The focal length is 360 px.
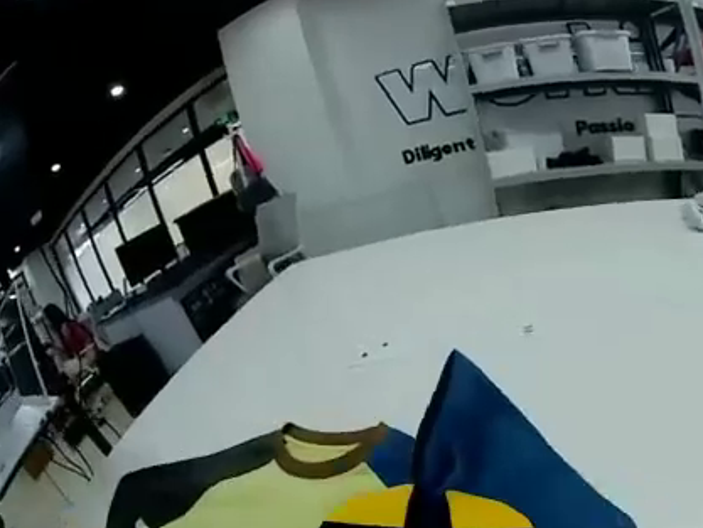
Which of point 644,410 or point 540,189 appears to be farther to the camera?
point 540,189

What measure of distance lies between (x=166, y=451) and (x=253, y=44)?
2.843 meters

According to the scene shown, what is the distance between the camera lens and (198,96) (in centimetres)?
340.8

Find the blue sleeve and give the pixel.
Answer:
[513, 446]

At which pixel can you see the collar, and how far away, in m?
[331, 447], 0.339 m

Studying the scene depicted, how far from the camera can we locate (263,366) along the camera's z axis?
0.577 metres

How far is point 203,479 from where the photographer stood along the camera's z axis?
0.343 metres

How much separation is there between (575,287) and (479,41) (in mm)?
2414

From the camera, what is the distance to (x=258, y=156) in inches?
105.04

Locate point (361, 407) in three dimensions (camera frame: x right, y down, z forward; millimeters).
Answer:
(8, 165, 390)

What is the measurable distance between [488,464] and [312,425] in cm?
31.6

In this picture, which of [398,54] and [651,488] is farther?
[398,54]

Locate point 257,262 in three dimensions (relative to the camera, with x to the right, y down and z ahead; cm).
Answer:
(-66.3, -2.8, 244.5)

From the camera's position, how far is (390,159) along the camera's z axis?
8.631 ft

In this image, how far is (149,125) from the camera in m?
3.599

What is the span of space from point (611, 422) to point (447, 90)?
8.431ft

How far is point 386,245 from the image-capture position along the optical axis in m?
1.031

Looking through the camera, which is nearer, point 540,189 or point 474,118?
point 474,118

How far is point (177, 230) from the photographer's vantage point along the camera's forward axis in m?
3.919
